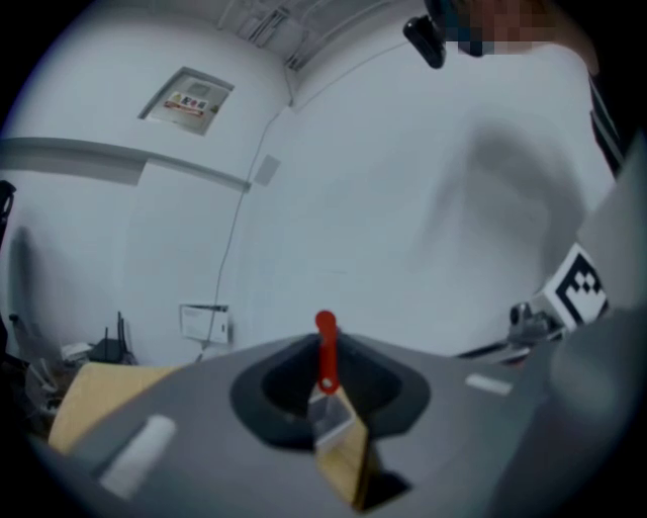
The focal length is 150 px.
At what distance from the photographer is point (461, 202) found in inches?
9.34

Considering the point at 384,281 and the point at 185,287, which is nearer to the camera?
the point at 384,281

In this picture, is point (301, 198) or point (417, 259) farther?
point (301, 198)

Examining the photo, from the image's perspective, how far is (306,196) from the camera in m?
0.595

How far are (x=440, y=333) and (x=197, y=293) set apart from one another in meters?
1.088

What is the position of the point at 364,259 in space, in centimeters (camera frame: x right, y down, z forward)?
(10.2, 0.1, 38.4)

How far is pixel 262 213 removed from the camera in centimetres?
88.9

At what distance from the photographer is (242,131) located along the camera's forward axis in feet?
2.531

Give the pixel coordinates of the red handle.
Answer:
(326, 350)

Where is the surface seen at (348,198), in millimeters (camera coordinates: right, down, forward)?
(72, -185, 445)

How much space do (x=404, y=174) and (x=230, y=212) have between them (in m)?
0.942

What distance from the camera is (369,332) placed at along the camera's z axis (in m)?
0.346

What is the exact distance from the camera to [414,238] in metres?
0.303

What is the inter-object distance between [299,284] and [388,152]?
0.517 meters

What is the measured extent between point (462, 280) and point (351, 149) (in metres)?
0.513

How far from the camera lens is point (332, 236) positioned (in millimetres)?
471

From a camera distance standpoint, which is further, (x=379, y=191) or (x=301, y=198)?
(x=301, y=198)

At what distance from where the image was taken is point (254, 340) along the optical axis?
0.761 m
